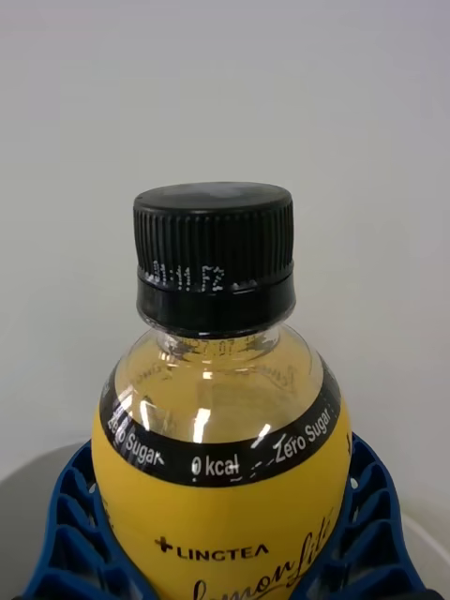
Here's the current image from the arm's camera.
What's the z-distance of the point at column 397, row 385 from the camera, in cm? I'd estimate 26.4 cm.
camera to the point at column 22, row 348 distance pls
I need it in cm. Its depth is about 35.3 cm.
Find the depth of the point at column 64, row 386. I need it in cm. 36.4 cm or so.
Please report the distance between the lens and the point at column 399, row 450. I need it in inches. 11.2 in from the camera.
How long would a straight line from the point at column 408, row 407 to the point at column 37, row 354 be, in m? They're about 0.326 m apart.
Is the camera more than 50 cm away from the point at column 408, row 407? no
